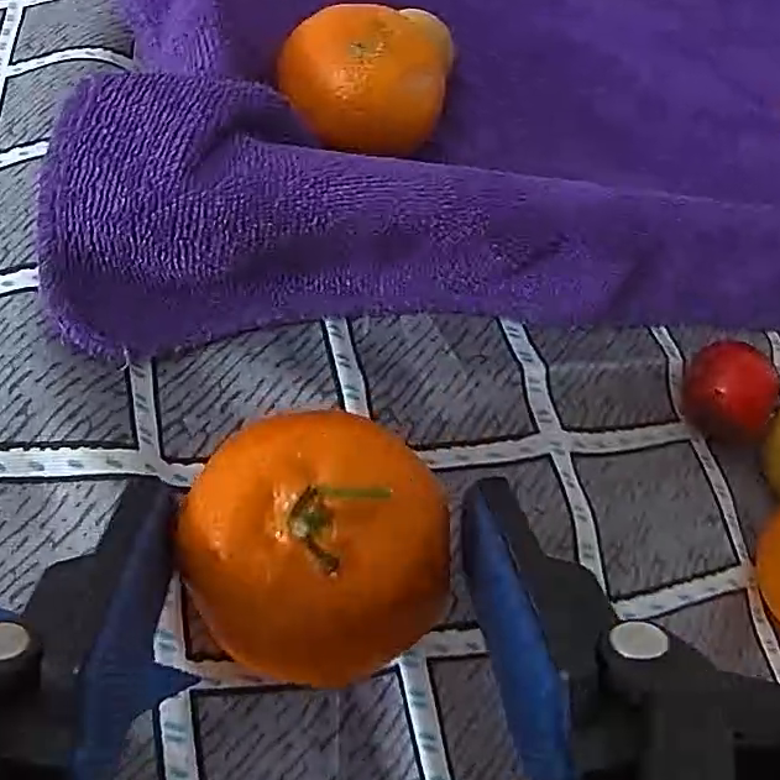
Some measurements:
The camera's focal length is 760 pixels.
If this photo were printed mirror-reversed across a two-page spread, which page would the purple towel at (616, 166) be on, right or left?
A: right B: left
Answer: B
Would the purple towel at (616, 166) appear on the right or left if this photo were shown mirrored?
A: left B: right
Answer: A
